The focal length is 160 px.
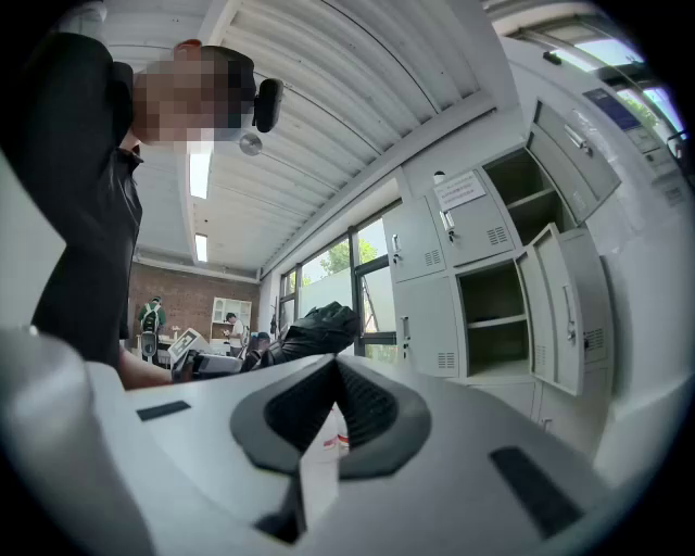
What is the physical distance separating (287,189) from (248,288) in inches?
125.18

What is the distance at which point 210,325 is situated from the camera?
10.590ft

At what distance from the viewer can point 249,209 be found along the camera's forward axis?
7.104ft

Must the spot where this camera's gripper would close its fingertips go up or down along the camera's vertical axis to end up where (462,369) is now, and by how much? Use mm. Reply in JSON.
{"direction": "down", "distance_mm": 313}

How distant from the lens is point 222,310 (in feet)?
11.45

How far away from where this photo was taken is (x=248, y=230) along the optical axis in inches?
104.49

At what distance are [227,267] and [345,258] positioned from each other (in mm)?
3428

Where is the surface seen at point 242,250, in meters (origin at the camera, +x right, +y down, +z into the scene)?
(-2.259, -0.581, 3.239)

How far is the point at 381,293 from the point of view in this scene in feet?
6.13

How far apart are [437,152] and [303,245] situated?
2361mm

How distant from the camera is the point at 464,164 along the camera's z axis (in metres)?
1.01

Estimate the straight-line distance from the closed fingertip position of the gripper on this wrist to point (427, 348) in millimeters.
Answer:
688

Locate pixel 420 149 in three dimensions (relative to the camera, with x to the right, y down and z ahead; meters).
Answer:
(0.730, -1.241, 1.280)

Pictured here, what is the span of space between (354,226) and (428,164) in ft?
4.15

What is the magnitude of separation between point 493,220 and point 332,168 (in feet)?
5.77

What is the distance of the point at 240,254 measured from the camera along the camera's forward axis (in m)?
3.40

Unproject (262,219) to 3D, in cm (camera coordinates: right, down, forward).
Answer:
(-136.8, -93.3, 244.5)

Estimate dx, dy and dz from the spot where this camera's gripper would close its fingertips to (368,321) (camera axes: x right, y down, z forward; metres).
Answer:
(0.284, 0.495, 1.829)

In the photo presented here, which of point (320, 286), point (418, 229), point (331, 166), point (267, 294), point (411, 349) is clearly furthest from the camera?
point (267, 294)

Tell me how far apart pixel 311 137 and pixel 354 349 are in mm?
2335

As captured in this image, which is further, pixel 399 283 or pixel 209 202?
pixel 209 202

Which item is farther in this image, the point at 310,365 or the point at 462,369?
the point at 462,369

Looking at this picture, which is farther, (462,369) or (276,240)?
(276,240)

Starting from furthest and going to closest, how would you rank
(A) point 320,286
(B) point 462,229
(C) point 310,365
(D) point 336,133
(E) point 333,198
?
(A) point 320,286, (E) point 333,198, (D) point 336,133, (B) point 462,229, (C) point 310,365

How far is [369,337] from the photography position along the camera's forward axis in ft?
5.82

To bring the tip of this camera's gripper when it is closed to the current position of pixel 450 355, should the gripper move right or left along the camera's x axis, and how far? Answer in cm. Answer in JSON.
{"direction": "right", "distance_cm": 43.0}

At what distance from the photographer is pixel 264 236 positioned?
288.8 cm
